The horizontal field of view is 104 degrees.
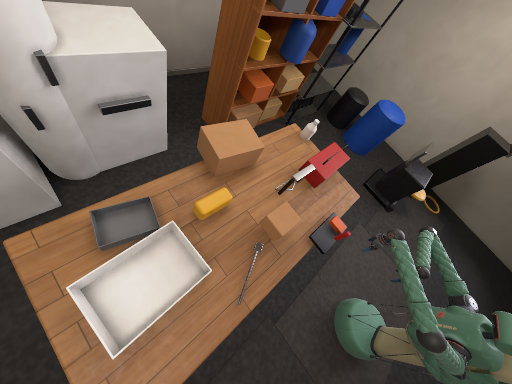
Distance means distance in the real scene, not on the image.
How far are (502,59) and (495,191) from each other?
2.12 m

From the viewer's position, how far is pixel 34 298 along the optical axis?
857 mm

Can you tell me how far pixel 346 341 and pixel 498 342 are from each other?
45.10 inches

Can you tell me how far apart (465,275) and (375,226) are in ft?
6.14

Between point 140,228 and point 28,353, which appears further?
point 28,353

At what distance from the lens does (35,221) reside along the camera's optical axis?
1.64 metres

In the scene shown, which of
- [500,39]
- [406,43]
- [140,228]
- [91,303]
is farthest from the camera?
[406,43]

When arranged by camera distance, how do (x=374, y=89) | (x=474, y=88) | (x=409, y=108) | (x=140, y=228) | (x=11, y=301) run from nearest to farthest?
(x=140, y=228)
(x=11, y=301)
(x=474, y=88)
(x=409, y=108)
(x=374, y=89)

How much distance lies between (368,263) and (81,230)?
300.4 cm

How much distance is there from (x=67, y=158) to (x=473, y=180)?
5.91 metres

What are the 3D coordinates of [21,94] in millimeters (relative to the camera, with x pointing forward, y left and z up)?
(1120, 1311, 545)

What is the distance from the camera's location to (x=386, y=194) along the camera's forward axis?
10.721 feet

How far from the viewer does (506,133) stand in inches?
124.98

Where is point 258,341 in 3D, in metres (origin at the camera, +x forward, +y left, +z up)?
(1.808, -0.023, -1.349)

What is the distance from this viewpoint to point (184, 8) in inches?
94.22

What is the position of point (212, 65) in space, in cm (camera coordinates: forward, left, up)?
(217.1, 47.2, 137.1)

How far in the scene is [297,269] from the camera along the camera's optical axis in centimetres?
228.1

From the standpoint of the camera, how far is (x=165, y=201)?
124.5 cm

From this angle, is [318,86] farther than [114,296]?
Yes

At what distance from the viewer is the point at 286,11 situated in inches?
65.11

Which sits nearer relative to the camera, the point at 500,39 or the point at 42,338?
the point at 42,338

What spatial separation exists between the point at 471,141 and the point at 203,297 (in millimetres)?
4142

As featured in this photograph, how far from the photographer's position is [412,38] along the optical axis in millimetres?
3458
